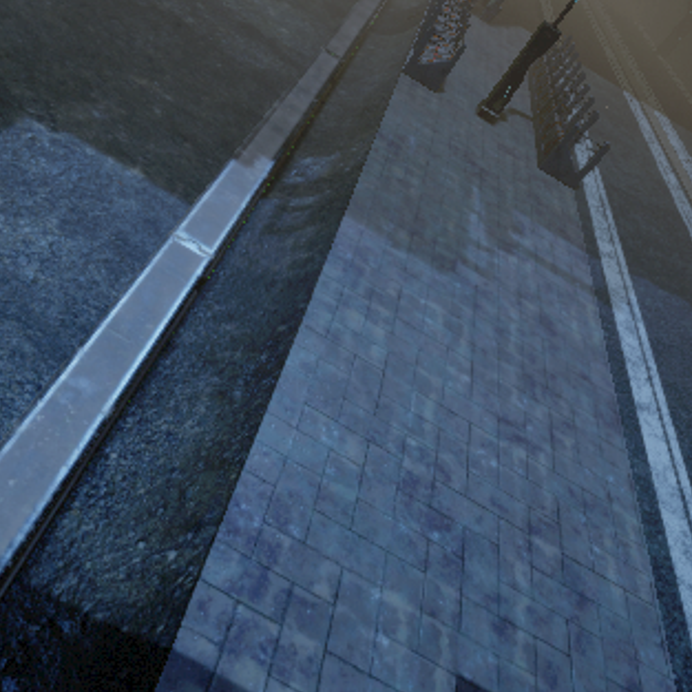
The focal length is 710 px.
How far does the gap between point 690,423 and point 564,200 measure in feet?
21.7

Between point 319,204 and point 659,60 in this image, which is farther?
point 659,60

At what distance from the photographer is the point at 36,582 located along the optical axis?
19.5 ft

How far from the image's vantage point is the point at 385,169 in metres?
13.2

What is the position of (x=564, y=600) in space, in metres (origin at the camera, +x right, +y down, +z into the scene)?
(2.21, 2.63, 7.91)

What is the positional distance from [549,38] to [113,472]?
48.6 ft

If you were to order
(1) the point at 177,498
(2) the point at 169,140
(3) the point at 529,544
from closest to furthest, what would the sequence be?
(1) the point at 177,498
(3) the point at 529,544
(2) the point at 169,140

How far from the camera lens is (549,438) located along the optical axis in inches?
388

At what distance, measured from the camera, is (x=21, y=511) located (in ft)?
18.4

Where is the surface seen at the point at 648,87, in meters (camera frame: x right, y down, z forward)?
(13.65, -12.00, 34.42)

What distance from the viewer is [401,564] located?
7.00 m

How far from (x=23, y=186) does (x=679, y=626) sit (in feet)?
32.1

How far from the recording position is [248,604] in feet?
19.1

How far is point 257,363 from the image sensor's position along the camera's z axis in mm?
8438

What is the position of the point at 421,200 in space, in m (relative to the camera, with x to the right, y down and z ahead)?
(1.28, -2.66, 13.00)

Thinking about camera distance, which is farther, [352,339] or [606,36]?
[606,36]

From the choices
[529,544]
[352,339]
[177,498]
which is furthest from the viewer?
[352,339]

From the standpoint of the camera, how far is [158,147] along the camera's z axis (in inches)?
463

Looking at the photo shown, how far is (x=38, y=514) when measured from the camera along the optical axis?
5669 millimetres

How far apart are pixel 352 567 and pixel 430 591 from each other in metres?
0.84

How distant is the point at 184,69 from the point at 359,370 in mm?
8988

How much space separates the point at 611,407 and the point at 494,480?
3543 millimetres

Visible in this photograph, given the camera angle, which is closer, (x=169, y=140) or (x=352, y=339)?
(x=352, y=339)
